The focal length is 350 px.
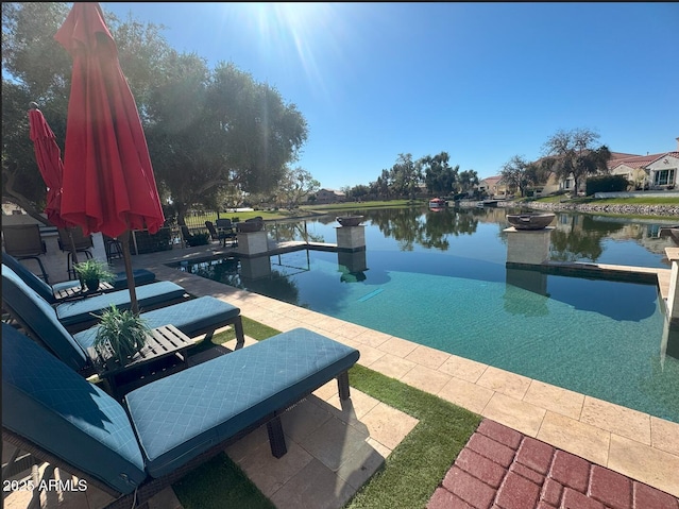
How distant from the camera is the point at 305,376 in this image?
2.94m

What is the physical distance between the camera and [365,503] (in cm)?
252

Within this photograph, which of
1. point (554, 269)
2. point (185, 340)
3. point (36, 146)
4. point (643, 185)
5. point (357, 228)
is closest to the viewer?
point (185, 340)

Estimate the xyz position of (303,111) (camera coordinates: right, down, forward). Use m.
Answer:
(-1.65, -6.53, 15.71)

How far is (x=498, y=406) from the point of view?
10.9ft

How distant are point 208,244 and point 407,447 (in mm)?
13758

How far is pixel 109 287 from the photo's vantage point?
578 centimetres

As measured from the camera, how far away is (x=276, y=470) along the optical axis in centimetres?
279

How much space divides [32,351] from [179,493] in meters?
1.49

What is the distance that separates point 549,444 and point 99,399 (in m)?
3.51

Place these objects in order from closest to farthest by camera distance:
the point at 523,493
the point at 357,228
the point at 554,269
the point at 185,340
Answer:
the point at 523,493 < the point at 185,340 < the point at 554,269 < the point at 357,228

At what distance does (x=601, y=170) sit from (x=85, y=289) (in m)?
46.7

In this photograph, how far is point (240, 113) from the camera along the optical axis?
1368 centimetres

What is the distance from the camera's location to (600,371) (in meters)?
4.21

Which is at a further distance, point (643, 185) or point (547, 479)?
point (643, 185)

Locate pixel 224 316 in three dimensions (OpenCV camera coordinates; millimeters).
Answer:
(-1476, 791, 4444)

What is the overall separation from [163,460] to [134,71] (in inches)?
558

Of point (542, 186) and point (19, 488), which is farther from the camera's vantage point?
point (542, 186)

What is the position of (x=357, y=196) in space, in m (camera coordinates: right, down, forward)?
(3.87, -12.59, 74.30)

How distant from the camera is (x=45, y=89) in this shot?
1091cm

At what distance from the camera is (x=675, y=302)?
5154mm

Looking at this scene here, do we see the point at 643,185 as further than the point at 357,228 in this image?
Yes

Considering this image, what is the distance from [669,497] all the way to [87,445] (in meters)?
3.91
